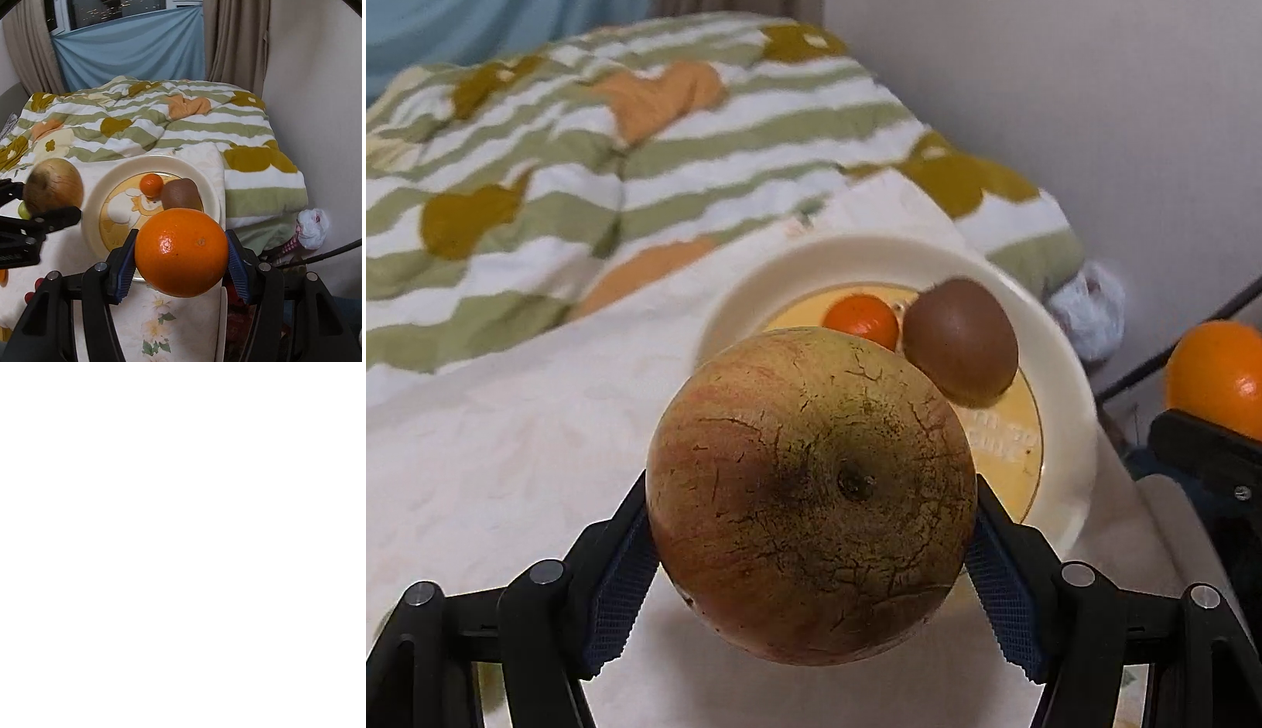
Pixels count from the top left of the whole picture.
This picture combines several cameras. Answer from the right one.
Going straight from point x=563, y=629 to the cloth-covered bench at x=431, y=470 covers 8.0 in.
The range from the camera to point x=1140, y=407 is 26.7 in.
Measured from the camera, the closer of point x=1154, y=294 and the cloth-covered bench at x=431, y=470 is the cloth-covered bench at x=431, y=470.
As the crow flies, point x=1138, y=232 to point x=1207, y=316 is 6.6 in.
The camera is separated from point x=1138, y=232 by 22.8 in.
